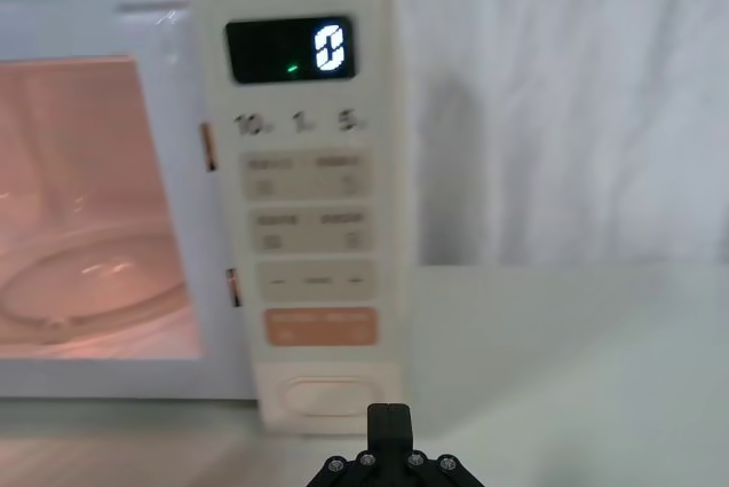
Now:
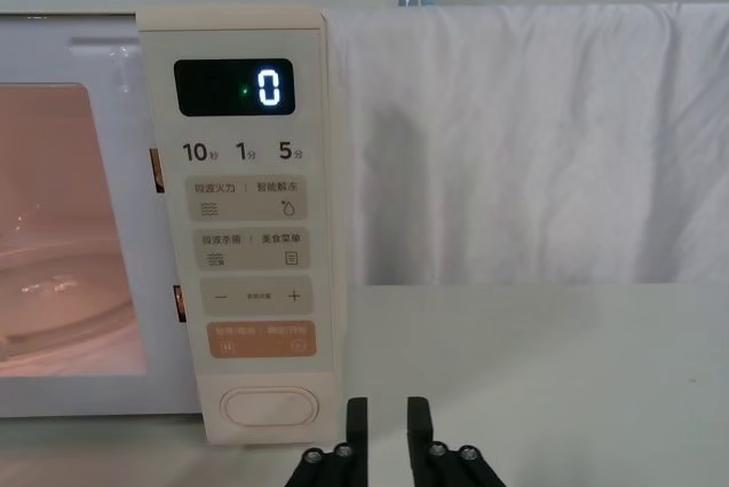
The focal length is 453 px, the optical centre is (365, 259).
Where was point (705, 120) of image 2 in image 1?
out of view
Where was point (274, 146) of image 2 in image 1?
[333, 116]
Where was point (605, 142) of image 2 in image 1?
[690, 106]
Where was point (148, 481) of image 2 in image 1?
[207, 467]
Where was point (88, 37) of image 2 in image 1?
[134, 2]
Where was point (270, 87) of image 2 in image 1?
[329, 49]
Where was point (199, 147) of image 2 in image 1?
[253, 119]
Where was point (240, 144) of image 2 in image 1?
[297, 115]
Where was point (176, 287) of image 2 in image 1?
[232, 270]
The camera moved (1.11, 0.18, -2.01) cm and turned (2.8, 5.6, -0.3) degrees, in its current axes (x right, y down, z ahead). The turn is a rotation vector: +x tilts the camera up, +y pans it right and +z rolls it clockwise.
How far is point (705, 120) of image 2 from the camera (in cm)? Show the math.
Same point in image 1: out of view, so can't triangulate
Estimated depth ≈ 52.3 cm
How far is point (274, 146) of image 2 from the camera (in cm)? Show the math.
Same point in image 1: (333, 116)
Lens distortion: small
Corrected for the turn = (333, 116) rotated by (-2.8, -5.6, 0.3) degrees = (290, 138)
Disparity in x = 290 - 274 = 16 px
Pixels from centre = 290 - 365 = -75 px
Depth = (focal length × move right - pixels from centre × move ahead) / disparity = (453 × 1.11 - (-75) × (-2.01)) / 16 = (502.83 - 150.75) / 16 = 352.08 / 16 = 22.0 cm
